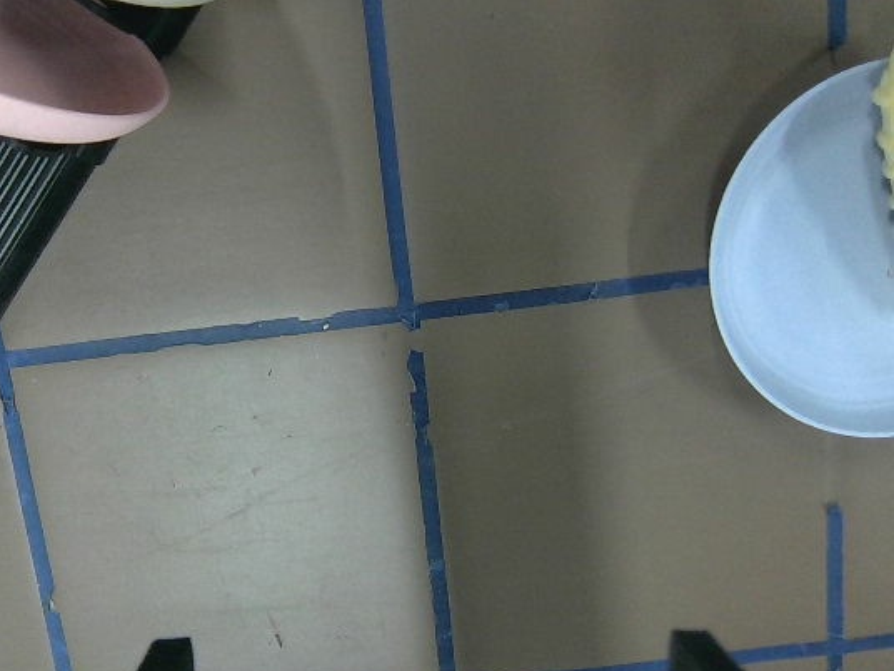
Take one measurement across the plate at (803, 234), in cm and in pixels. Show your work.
Actual size ≈ 17.1 cm
Opposite edges: (802, 97), (802, 419)
Apparent size = 419 - 97 = 322 px
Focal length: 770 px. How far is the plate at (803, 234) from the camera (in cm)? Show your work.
Distance = focal length · actual size / apparent size = 770 · 17.1 / 322 = 40.9 cm
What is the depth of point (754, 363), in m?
0.432
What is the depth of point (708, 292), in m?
0.440
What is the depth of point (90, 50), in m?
0.367
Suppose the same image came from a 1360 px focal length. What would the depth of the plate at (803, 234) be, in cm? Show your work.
Distance = focal length · actual size / apparent size = 1360 · 17.1 / 322 = 72.2 cm
